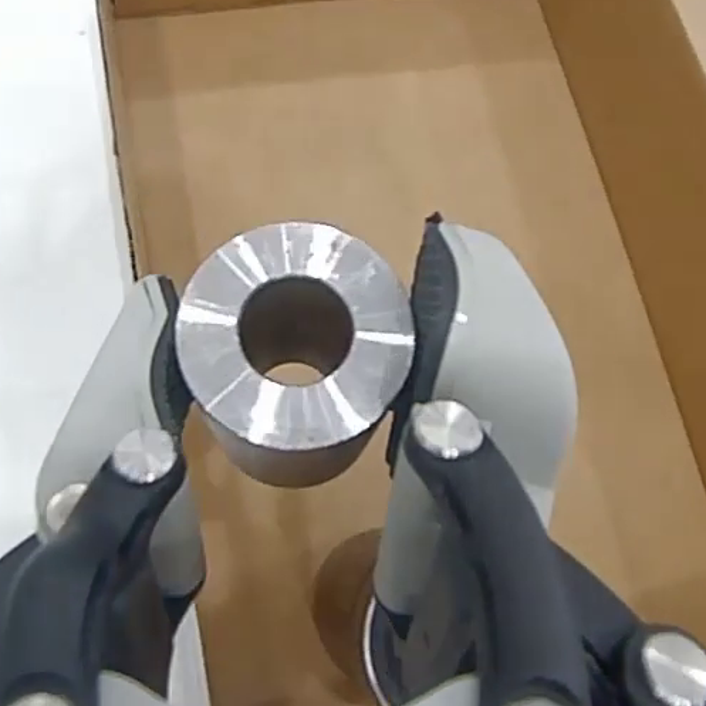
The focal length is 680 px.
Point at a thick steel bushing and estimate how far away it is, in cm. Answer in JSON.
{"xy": [220, 337], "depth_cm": 11.1}
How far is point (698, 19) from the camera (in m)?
0.256
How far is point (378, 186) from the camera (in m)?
0.281
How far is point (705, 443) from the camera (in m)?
0.260
